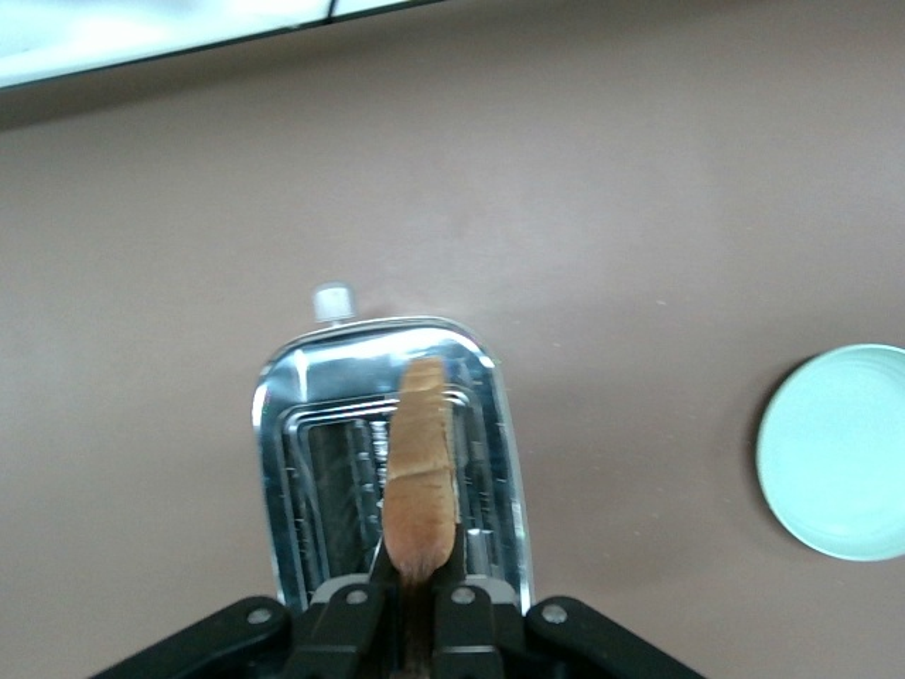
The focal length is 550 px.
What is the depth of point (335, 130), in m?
0.501
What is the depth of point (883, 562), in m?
0.521
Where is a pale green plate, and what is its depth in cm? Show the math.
Location: (830, 442)
Opposite edges: (830, 351), (830, 555)
Size in the image = 555 - 351 = 204 px
Actual size: about 18.9 cm
Distance from the camera = focal length * actual size / size in the image = 550 * 18.9 / 204 = 51.0 cm
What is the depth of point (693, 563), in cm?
51.9
